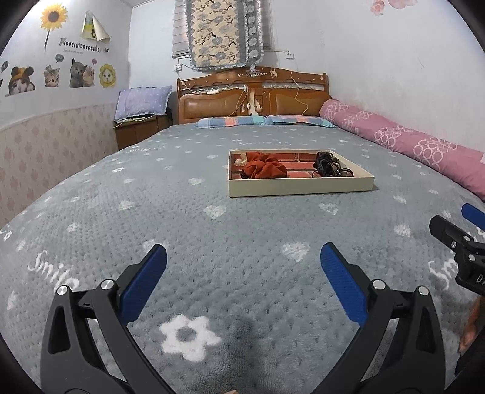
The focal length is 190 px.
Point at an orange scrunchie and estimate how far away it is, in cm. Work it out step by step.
Pixel: (261, 166)
Opposite edges: (245, 165), (283, 165)
Apparent size = 283 - 245 = 38 px
Real size ≈ 7.3 cm
Distance from the camera = focal length × real size / apparent size = 190 × 7.3 / 38 = 36.5 cm
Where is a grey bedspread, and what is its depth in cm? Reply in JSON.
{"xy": [243, 311], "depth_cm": 14.3}
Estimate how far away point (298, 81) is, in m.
1.85
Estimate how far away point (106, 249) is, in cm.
20.7
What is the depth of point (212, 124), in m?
1.55
